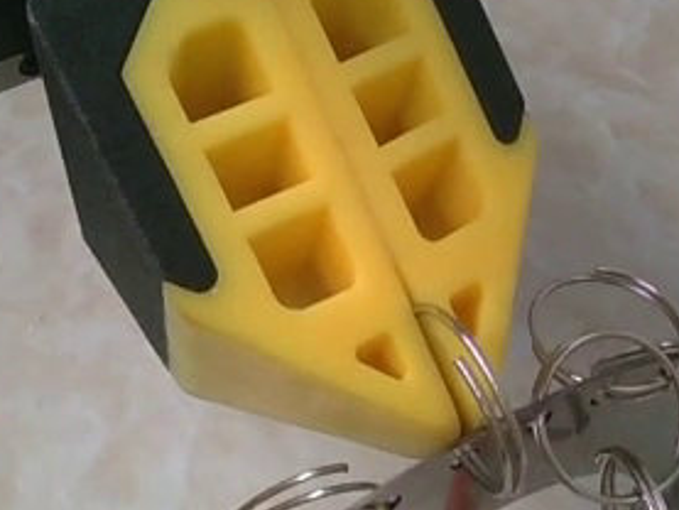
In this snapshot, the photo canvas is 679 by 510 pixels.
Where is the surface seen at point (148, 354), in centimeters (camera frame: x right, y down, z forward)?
(-6.9, 3.6, 35.4)

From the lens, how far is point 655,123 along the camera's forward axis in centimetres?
41.7

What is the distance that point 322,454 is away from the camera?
326 millimetres

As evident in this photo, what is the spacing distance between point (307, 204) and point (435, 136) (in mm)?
18

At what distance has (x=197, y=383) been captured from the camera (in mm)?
123

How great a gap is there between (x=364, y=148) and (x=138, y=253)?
2.9cm

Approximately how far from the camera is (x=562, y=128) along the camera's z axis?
41.8 centimetres

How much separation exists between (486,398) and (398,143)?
0.106ft

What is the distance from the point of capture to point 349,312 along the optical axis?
11.1 centimetres

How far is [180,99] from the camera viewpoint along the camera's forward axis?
113 millimetres

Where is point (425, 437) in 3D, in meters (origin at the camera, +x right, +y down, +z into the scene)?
(0.010, 0.022, 0.117)

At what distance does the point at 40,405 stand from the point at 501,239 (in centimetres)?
26.4

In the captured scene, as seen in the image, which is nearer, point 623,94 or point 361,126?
point 361,126

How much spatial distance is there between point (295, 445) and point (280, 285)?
217 mm

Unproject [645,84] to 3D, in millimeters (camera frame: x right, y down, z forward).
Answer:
(140, -78, 433)

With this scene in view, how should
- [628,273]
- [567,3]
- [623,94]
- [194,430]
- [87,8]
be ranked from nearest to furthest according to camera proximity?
1. [87,8]
2. [194,430]
3. [628,273]
4. [623,94]
5. [567,3]

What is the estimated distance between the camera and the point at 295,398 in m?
0.117

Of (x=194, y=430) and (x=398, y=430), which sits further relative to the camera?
(x=194, y=430)

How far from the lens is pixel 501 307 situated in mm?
117

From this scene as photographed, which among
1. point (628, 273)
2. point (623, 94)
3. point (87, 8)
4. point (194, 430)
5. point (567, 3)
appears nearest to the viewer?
point (87, 8)

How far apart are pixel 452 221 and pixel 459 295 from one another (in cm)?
1.3

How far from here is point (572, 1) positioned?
47.5cm
